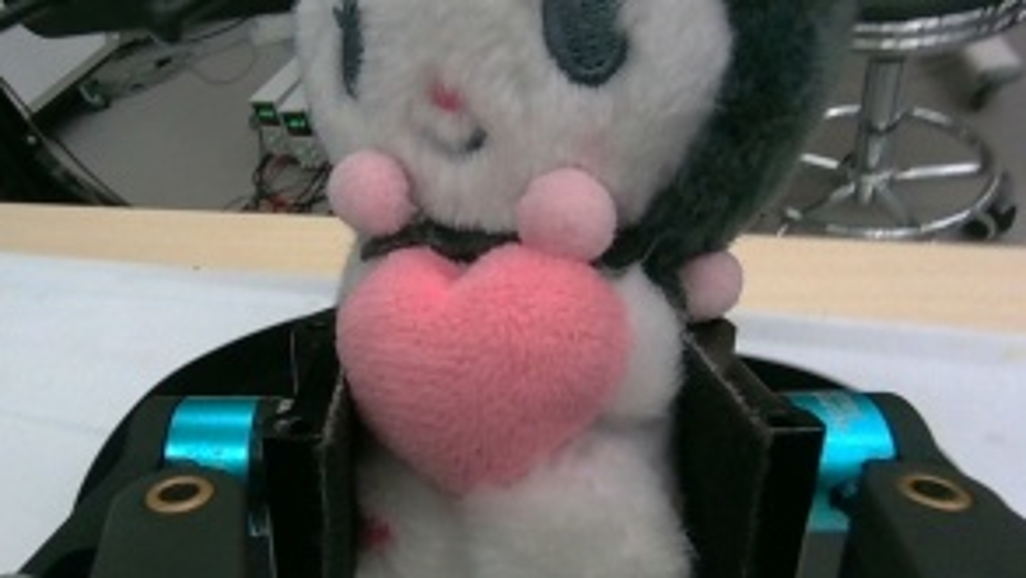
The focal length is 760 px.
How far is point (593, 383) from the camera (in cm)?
7.7
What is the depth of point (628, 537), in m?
0.08
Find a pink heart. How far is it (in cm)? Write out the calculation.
Pixel: (484, 345)
Edge pixels: (377, 430), (585, 264)
Span in pixels = sqrt((585 - 377)**2 + (430 - 264)**2) = 266 px
Real span ~ 2.8 cm
Depth = focal length * real span / span in pixels = 760 * 2.8 / 266 = 8.0 cm
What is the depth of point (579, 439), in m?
0.08
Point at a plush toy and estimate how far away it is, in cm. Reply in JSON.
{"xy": [569, 64], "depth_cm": 7.3}
